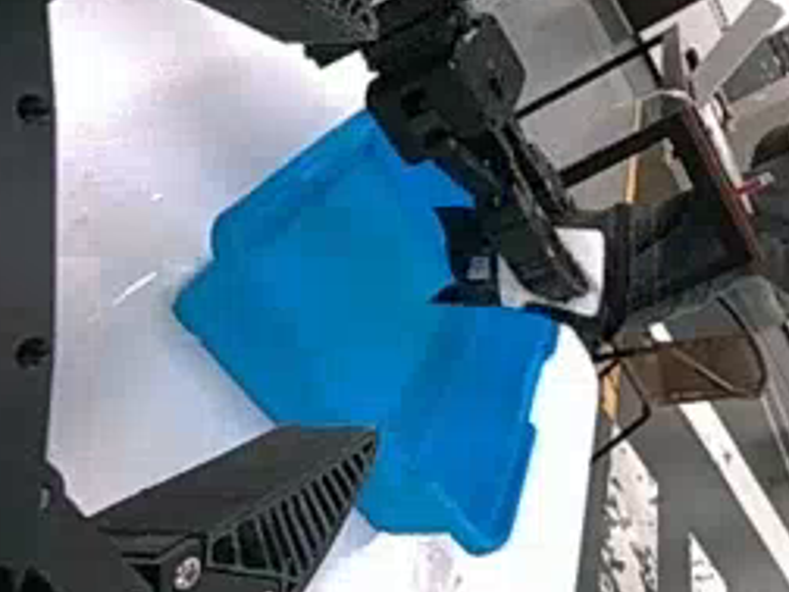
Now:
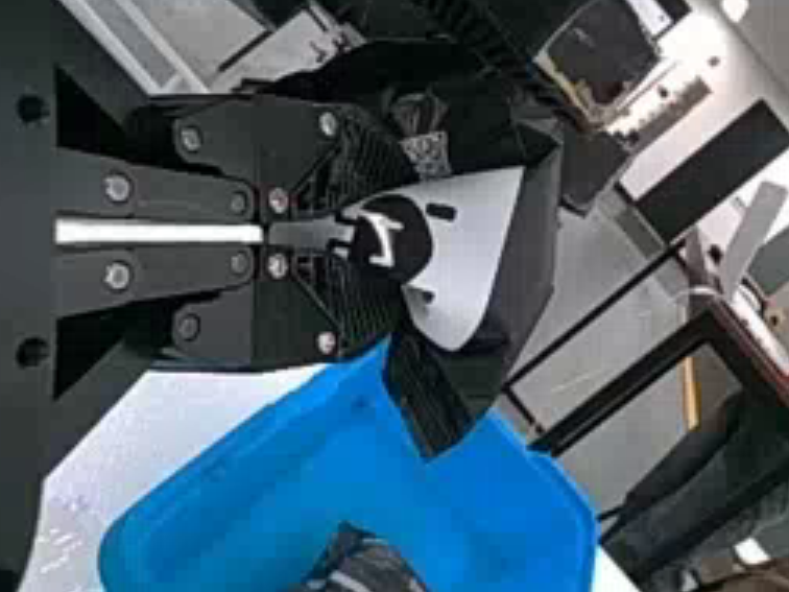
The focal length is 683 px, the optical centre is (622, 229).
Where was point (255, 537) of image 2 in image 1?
[293, 244]
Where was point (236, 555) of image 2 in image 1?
[280, 257]
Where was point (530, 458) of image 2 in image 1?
hidden
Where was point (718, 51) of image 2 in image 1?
out of view
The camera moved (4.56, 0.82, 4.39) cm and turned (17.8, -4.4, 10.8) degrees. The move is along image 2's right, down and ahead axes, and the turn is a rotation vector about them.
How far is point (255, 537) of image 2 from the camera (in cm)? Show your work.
Match in image 1: (293, 244)
Lens distortion: small
With the camera's turn undone = (293, 244) rotated by (-17.8, 4.4, -10.8) degrees = (364, 520)
Shift in x = 364 - 255 = 109 px
Pixels from centre = 364 - 622 = -258 px
Depth = (focal length * move right - pixels from centre * move ahead) / shift = (683 * 4.56 - (-258) * 4.39) / 109 = (3114.48 - (-1132.62)) / 109 = 4247.1 / 109 = 39.0 cm
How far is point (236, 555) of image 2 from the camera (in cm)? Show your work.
Match in image 1: (280, 257)
Lens distortion: small
With the camera's turn undone = (280, 257) rotated by (-17.8, 4.4, -10.8) degrees = (352, 537)
Shift in x = 352 - 236 = 116 px
Pixels from centre = 352 - 622 = -270 px
Depth = (focal length * move right - pixels from centre * move ahead) / shift = (683 * 4.56 - (-270) * 4.39) / 116 = (3114.48 - (-1185.3)) / 116 = 4299.78 / 116 = 37.1 cm
